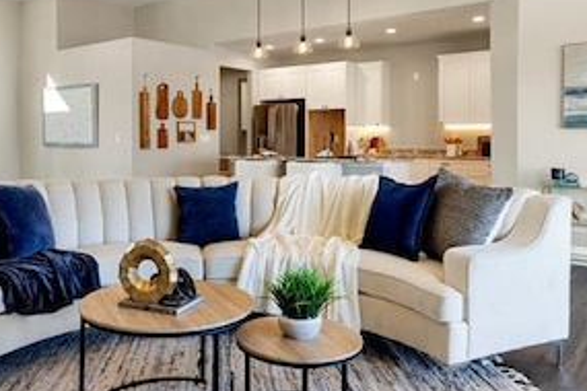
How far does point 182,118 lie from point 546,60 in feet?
15.5

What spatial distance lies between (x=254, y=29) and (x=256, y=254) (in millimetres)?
4825

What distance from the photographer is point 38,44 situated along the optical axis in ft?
26.7

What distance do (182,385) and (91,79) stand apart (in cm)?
604

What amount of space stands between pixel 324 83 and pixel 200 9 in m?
2.24

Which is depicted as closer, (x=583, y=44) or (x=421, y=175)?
(x=583, y=44)

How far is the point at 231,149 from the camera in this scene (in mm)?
9473

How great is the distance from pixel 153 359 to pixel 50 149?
6.36m

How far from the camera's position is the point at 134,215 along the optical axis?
12.1ft

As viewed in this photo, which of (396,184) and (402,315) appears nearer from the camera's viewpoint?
(402,315)

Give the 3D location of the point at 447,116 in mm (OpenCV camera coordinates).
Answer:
(2165, -1172, 8017)

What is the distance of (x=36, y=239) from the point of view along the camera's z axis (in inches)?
120

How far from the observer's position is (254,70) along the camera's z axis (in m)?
9.11

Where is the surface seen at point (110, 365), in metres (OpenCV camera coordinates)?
(-0.98, 0.88, 2.83)

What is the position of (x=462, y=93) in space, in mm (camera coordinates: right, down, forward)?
(2329, -1471, 7868)

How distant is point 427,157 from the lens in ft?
27.2

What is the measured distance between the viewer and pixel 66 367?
2.76 m

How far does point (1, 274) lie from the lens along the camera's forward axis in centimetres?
256

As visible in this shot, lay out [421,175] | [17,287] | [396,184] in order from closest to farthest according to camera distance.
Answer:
[17,287]
[396,184]
[421,175]

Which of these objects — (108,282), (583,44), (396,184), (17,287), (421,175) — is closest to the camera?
(17,287)

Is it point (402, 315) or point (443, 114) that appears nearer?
point (402, 315)

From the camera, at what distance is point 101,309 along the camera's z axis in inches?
85.2

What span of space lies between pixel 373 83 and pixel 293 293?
22.7 ft
